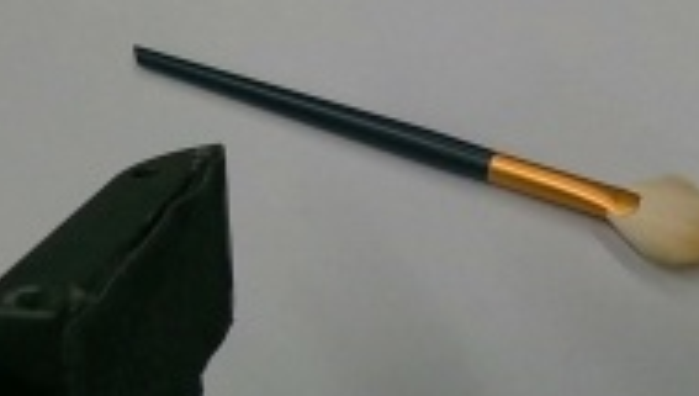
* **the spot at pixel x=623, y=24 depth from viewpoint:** 8.6in.
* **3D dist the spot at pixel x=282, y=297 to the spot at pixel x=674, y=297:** 3.4in.
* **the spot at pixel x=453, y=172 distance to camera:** 7.7in.
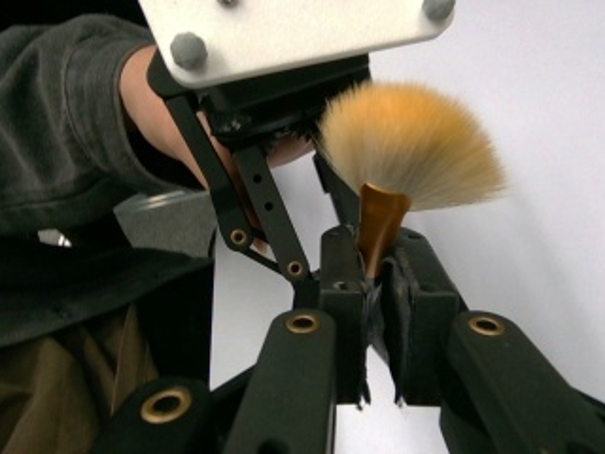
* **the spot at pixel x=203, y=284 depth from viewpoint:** 18.1in.
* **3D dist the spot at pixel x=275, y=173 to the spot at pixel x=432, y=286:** 11.5in.
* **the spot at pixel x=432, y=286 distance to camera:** 3.0in.
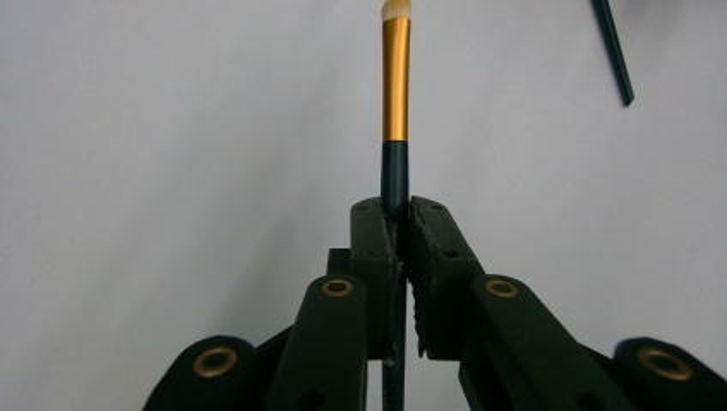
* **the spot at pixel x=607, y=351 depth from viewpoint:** 7.3in.
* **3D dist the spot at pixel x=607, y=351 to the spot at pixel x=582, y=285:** 1.3in.
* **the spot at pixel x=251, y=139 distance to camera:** 8.3in.
